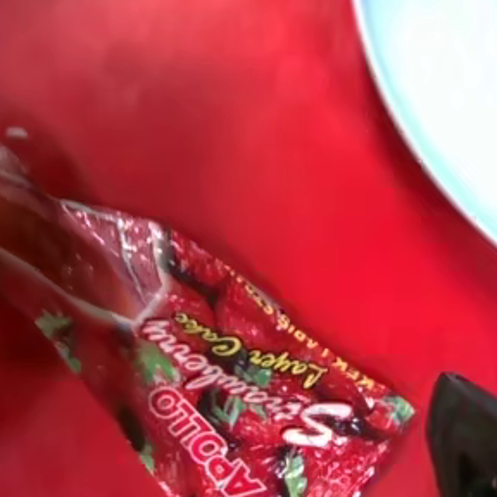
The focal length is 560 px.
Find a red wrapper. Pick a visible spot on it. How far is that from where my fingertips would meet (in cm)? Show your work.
Where the fingertips would meet: at (193, 398), depth ≈ 9.5 cm
Red wrapper: at (259, 425), depth ≈ 13.9 cm
Ahead = object depth - fingertip depth = 13.9 - 9.5 = 4.4 cm
Right of the fingertips ≈ 1.6 cm
Down from the fingertips ≈ 2.3 cm
Distance = √(ahead² + right² + down²) = √(4.4² + 1.6² + 2.3²) = 5.2 cm
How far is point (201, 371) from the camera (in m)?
0.142
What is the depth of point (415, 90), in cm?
14.3
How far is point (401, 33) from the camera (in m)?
0.145
